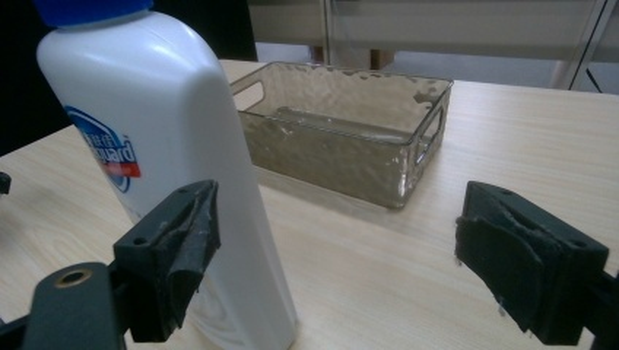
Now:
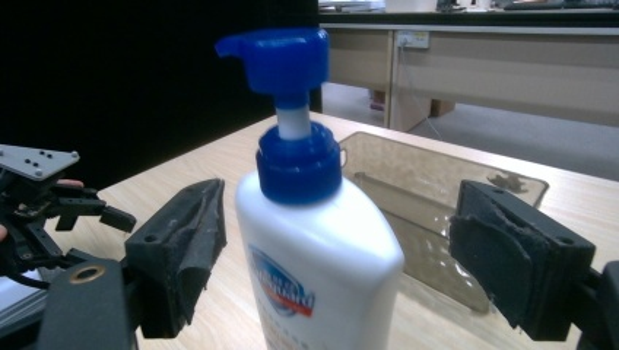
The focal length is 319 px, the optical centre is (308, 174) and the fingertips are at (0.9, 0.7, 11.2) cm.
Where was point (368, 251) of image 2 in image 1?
[166, 61]
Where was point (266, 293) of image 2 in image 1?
[103, 170]
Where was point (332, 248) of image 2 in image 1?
[122, 66]
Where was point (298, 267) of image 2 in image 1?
[99, 103]
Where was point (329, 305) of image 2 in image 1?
[146, 146]
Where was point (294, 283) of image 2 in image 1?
[107, 133]
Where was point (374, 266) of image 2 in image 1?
[175, 75]
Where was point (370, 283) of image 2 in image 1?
[174, 100]
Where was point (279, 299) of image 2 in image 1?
[112, 169]
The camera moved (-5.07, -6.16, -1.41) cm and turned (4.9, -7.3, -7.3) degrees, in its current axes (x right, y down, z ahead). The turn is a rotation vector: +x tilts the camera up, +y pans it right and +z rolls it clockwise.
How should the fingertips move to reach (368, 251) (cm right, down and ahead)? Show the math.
Match in image 1: (166, 61)
Lens distortion: small
With the camera's turn undone = (166, 61) rotated by (-4.9, 7.3, 7.3) degrees = (228, 82)
Parallax in y = 82 − 251 = -169 px
Pixels from centre = 82 − 174 = -92 px
Depth = (focal length × move down − pixels from centre × move ahead) / parallax = (319 × (-6.16) − (-92) × (-1.41)) / (-169) = (-1965.04 − 129.72) / (-169) = -2094.76 / (-169) = 12.4 cm
Right of the camera = (x − centre x) × depth / focal length = (368 − 308) × 12.4 / 319 = 2.3 cm
Down from the camera = (y − centre y) × depth / focal length = (251 − 174) × 12.4 / 319 = 3.0 cm
Offset = (right, down, depth) − fingertips = (2.3, 3.0, 12.4) − (0.9, 0.7, 11.2) = (1.4, 2.3, 1.2) cm
Between the fingers? no
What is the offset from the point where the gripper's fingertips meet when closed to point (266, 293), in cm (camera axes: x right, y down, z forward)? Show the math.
Match in image 1: (103, 170)
Lens distortion: small
With the camera's turn undone = (103, 170) rotated by (-4.9, 7.3, 7.3) degrees = (157, 175)
Parallax in y = 175 − 293 = -118 px
Pixels from centre = 175 − 174 = 1 px
Depth = (focal length × move down − pixels from centre × move ahead) / parallax = (319 × (-6.16) − 1 × (-1.41)) / (-118) = (-1965.04 − (-1.41)) / (-118) = -1963.63 / (-118) = 16.6 cm
Right of the camera = (x − centre x) × depth / focal length = (266 − 308) × 16.6 / 319 = -2.2 cm
Down from the camera = (y − centre y) × depth / focal length = (293 − 174) × 16.6 / 319 = 6.2 cm
Offset = (right, down, depth) − fingertips = (-2.2, 6.2, 16.6) − (0.9, 0.7, 11.2) = (-3.1, 5.5, 5.4) cm
Between the fingers? no
